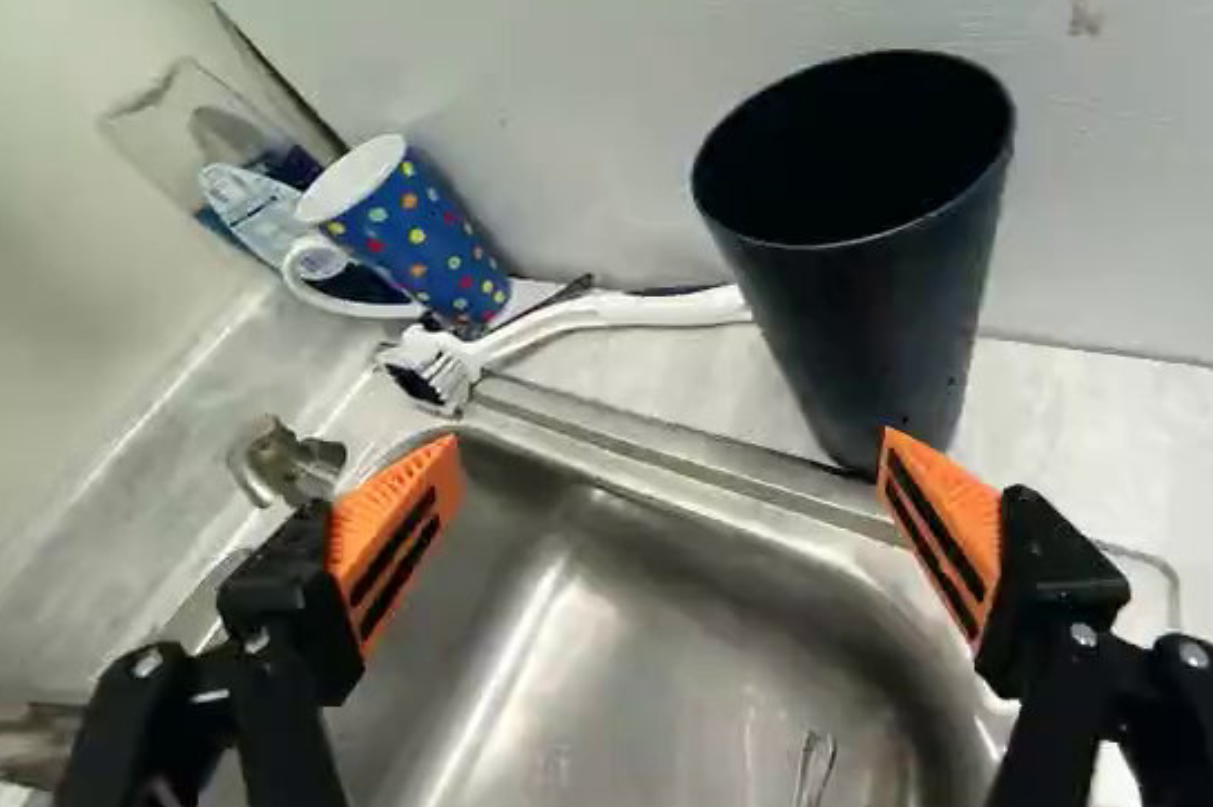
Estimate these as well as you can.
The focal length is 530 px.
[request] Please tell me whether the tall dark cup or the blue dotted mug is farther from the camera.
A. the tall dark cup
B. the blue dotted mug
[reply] B
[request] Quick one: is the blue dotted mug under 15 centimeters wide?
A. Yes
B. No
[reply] A
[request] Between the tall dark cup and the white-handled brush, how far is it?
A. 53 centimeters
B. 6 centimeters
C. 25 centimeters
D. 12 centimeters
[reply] C
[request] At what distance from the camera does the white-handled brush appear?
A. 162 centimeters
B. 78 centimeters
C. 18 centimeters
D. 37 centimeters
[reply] D
